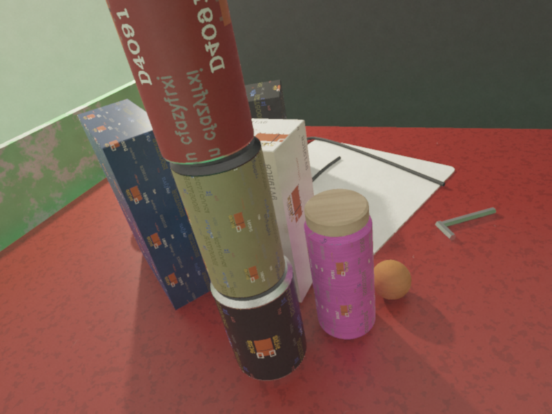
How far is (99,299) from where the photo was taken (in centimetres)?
50.3

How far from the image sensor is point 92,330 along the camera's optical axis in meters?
0.461

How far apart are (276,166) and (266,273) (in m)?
0.097

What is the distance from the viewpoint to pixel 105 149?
347mm

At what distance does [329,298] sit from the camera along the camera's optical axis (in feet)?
1.178

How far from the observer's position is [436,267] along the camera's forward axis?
45.3 centimetres

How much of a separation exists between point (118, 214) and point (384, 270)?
0.484 meters

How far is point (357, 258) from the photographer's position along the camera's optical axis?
1.078ft

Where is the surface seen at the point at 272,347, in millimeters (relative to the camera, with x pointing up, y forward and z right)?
(-124, 338, -3)

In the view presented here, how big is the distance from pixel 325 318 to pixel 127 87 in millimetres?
743

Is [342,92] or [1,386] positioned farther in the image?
[342,92]

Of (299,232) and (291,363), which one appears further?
(299,232)

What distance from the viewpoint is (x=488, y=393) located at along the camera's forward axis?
12.81 inches

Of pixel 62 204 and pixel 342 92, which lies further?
pixel 342 92

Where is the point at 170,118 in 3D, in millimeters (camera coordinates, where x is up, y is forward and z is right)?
(52, 226, -62)

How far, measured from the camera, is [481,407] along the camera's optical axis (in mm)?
317

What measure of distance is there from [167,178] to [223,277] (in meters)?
0.144
